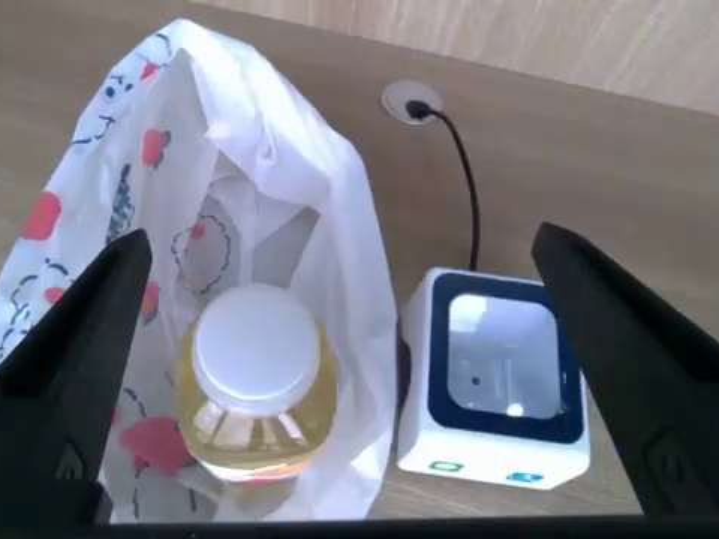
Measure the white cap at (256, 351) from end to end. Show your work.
Real size ≈ 4.0 cm
Opposite edges: (256, 285), (256, 415)
Size in pixels = 415 - 285 = 130 px
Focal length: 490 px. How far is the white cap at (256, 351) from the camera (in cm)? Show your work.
Depth = focal length · real size / size in pixels = 490 · 4.0 / 130 = 15.1 cm
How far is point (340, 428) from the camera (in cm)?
24.6
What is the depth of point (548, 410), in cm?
26.8
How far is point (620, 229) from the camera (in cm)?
41.8
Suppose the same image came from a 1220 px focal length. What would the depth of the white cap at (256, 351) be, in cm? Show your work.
Depth = focal length · real size / size in pixels = 1220 · 4.0 / 130 = 37.5 cm
